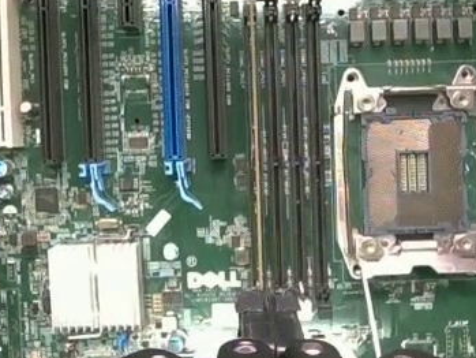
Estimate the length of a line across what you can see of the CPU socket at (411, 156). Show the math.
True size ≈ 8.7 cm
Edge pixels: (409, 87), (416, 268)
Size in the image = sqrt((416 - 409)^2 + (268 - 87)^2) = 181 px
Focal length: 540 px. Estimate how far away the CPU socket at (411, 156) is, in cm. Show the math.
Depth = focal length * true size / size in the image = 540 * 8.7 / 181 = 26.0 cm
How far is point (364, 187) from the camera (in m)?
0.26
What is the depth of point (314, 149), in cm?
26.4
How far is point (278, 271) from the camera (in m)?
0.26
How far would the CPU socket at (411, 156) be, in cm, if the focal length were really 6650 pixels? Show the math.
Depth = focal length * true size / size in the image = 6650 * 8.7 / 181 = 319.6 cm
